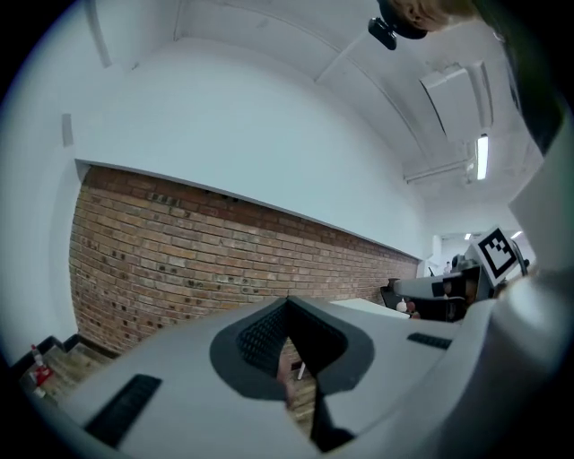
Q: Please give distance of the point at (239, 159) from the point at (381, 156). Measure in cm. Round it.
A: about 197 cm
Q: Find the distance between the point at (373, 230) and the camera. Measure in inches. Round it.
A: about 52 in
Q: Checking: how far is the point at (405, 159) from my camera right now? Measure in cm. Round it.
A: about 200 cm
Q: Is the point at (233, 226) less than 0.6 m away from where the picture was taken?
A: no
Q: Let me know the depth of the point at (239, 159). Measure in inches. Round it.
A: about 28 in
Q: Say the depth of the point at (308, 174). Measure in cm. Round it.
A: about 93 cm
